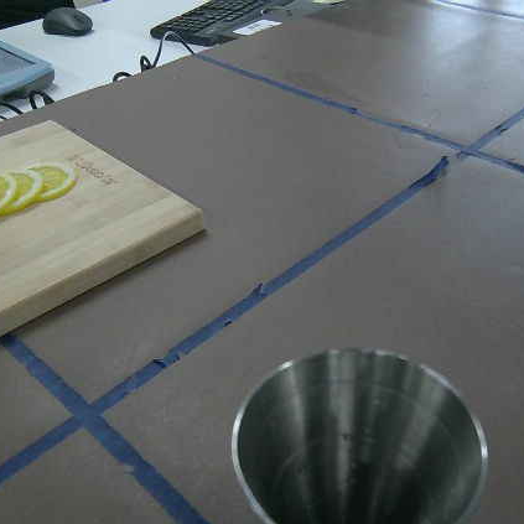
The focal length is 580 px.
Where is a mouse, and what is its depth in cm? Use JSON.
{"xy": [61, 21], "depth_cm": 112.6}
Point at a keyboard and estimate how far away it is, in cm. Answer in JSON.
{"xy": [209, 24], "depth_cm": 109.6}
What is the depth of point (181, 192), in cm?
47.9
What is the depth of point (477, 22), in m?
0.804
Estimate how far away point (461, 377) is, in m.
0.324
